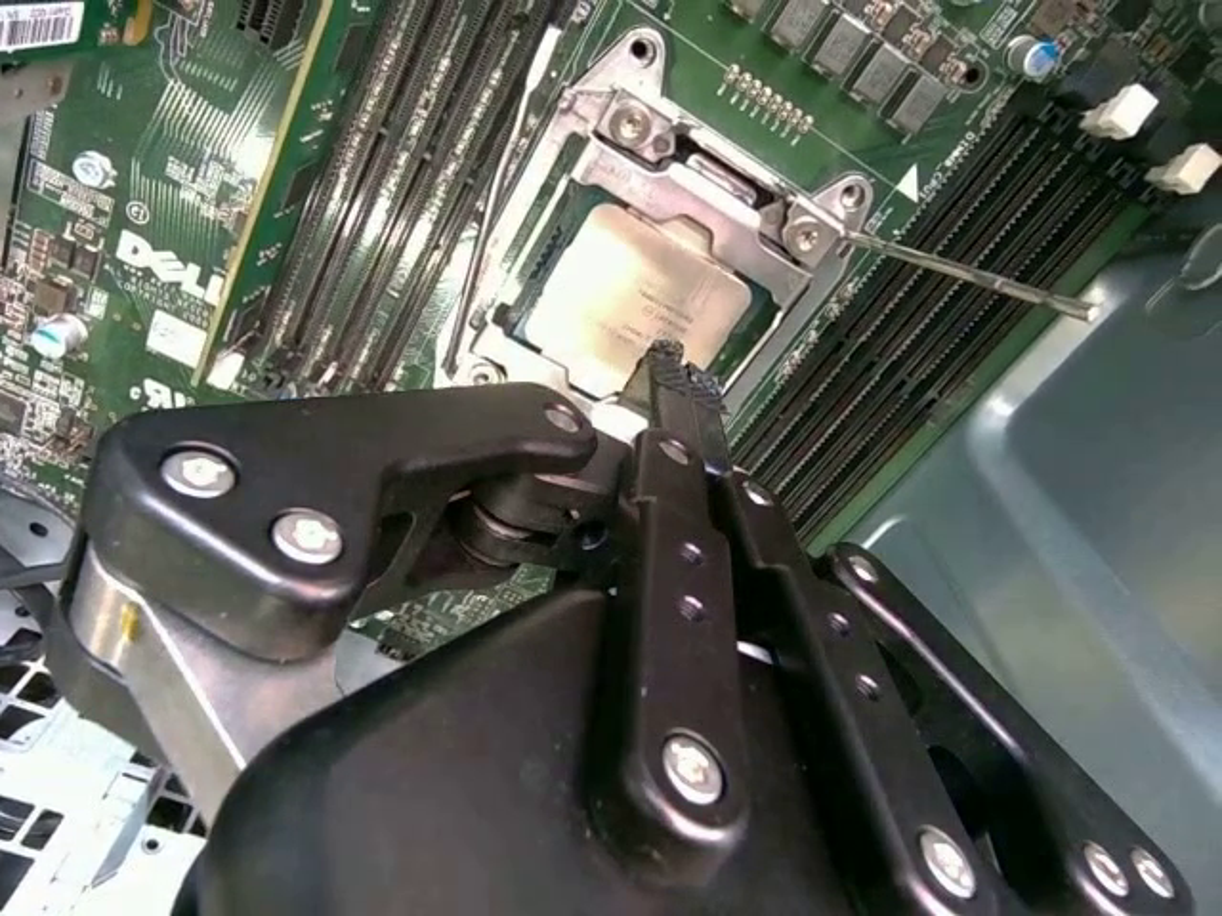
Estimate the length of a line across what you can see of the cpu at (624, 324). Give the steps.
Actual size: about 4.2 cm
Edge pixels: (581, 388), (680, 245)
Size in the image = sqrt((680 - 581)^2 + (388 - 245)^2) = 174 px
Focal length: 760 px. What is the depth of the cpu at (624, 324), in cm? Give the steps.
Depth = focal length * actual size / size in the image = 760 * 4.2 / 174 = 18.3 cm
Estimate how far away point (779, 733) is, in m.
0.08
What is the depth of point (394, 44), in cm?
15.2
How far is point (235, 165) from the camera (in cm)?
16.7
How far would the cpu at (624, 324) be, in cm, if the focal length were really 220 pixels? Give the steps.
Depth = focal length * actual size / size in the image = 220 * 4.2 / 174 = 5.3 cm
